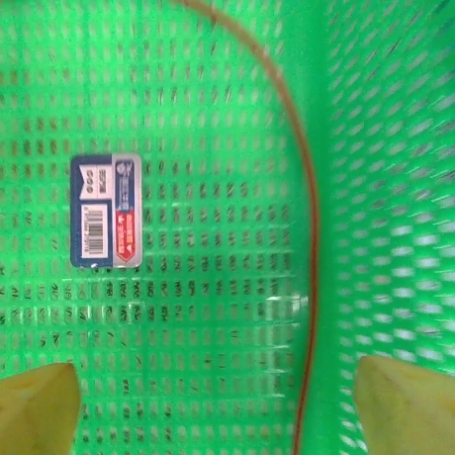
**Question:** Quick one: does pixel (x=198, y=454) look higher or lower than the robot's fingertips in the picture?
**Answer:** lower

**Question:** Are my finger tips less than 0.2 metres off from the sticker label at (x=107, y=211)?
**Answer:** yes

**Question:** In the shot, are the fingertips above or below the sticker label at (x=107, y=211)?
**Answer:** below

